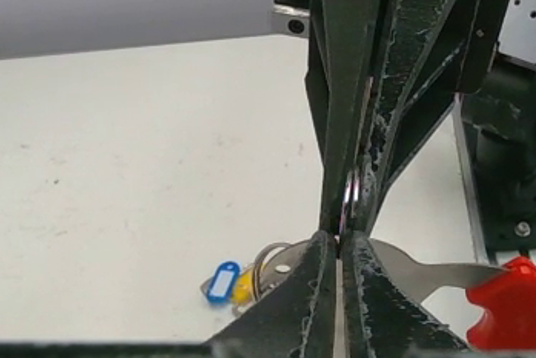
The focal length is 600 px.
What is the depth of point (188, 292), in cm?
56.0
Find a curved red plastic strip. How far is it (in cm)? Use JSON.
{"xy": [518, 321], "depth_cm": 16.8}
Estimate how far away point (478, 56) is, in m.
0.200
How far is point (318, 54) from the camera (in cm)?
20.1
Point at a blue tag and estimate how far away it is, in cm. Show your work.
Position in the image: (228, 272)
Edges: (214, 304), (232, 261)
Span in the image = sqrt((232 - 214)^2 + (304 - 261)^2) = 47 px
Physical span: about 4.4 cm
Depth = focal length * physical span / span in the image = 600 * 4.4 / 47 = 56.2 cm
